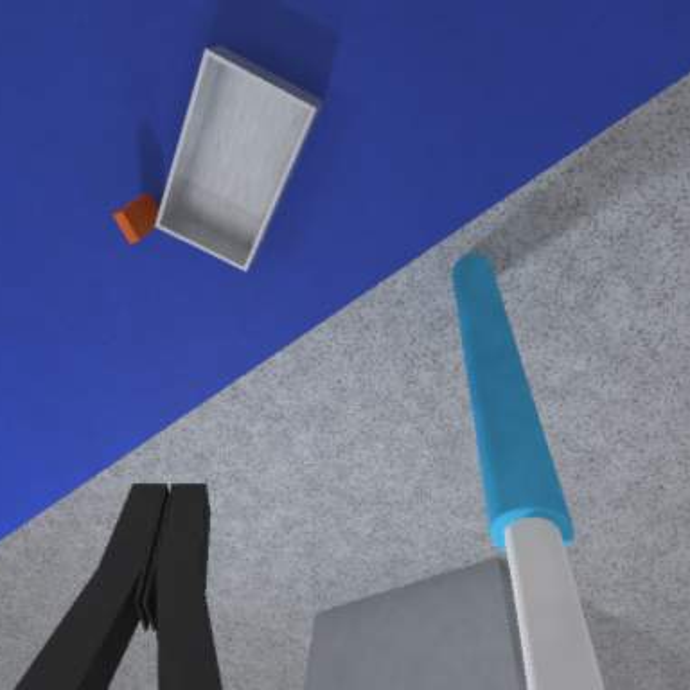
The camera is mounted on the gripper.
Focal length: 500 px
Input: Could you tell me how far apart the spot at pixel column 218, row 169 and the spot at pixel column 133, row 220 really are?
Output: 0.083 m
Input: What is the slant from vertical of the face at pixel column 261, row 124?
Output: 90°
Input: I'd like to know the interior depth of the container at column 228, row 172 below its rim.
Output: 0.033 m
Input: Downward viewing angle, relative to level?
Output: 56°
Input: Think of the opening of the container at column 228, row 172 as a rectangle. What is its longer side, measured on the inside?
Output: 0.139 m
